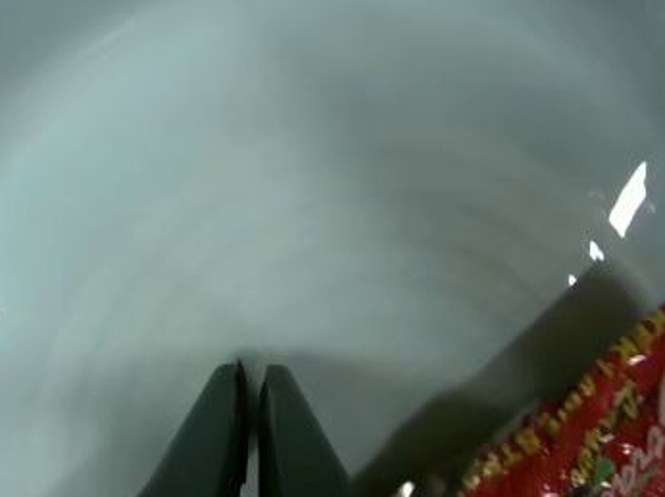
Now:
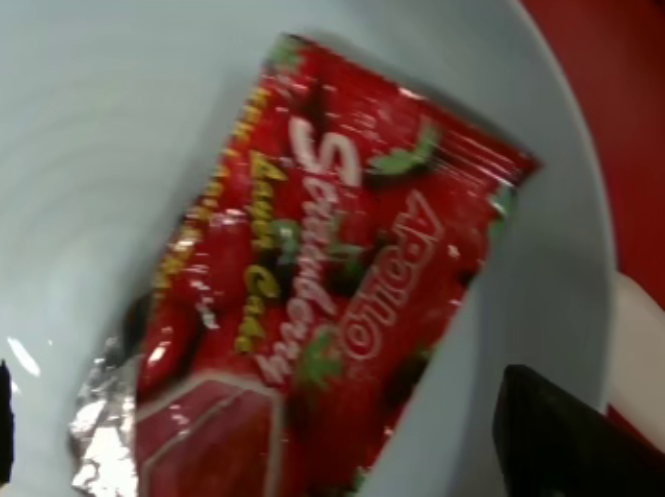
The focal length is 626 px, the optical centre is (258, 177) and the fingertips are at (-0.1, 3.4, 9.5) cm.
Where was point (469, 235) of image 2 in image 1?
out of view
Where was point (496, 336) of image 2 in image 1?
out of view
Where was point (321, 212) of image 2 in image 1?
[643, 463]
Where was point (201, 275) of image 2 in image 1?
[515, 488]
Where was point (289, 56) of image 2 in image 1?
out of view
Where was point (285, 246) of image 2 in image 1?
[593, 486]
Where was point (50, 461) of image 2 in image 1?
out of view
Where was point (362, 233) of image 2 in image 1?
out of view
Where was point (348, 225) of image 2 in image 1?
[654, 487]
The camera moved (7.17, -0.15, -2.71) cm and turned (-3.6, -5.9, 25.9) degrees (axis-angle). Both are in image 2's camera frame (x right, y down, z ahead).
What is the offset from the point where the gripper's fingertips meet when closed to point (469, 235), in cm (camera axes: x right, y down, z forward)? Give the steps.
Same point in image 1: out of view, so can't triangulate
Depth ~ 12.0 cm
Right of the camera = (x - centre x) * depth / focal length = (469 - 258) * 12.0 / 626 = 4.0 cm
Down from the camera = (y - centre y) * depth / focal length = (235 - 177) * 12.0 / 626 = 1.1 cm
Offset = (right, down, depth) - fingertips = (4.0, 1.1, 12.0) - (-0.1, 3.4, 9.5) = (4.1, -2.3, 2.5) cm
Would closing now pinch that exact spot? no
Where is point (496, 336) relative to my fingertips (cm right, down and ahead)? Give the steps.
Same point in image 1: out of view, so can't triangulate
Depth ~ 12.5 cm
Right of the camera = (x - centre x) * depth / focal length = (496 - 258) * 12.5 / 626 = 4.8 cm
Down from the camera = (y - centre y) * depth / focal length = (336 - 177) * 12.5 / 626 = 3.2 cm
Offset = (right, down, depth) - fingertips = (4.8, 3.2, 12.5) - (-0.1, 3.4, 9.5) = (4.9, -0.2, 3.0) cm
Would closing now pinch that exact spot? no
